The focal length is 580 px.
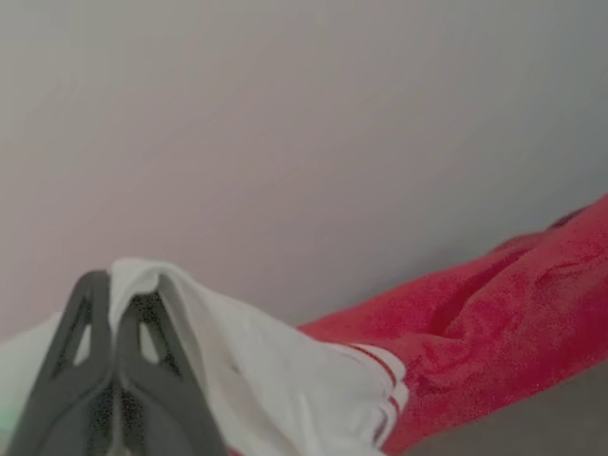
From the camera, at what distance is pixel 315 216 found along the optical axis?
0.32 meters

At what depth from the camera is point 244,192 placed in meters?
0.28

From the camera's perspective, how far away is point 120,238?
0.866 feet

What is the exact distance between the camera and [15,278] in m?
0.25

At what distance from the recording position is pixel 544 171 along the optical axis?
383 mm

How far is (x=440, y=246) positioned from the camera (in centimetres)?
38.0

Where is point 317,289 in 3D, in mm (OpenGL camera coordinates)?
(6, -34, -350)

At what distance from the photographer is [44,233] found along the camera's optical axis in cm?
24.5

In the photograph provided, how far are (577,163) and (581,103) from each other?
0.138ft

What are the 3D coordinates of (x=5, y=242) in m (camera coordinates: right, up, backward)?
(-0.132, -0.008, -0.239)

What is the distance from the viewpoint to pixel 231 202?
28.4cm

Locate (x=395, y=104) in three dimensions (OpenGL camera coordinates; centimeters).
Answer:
(4.3, 6.1, -30.4)

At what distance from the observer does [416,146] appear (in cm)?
32.2

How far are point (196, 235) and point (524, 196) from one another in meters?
0.20
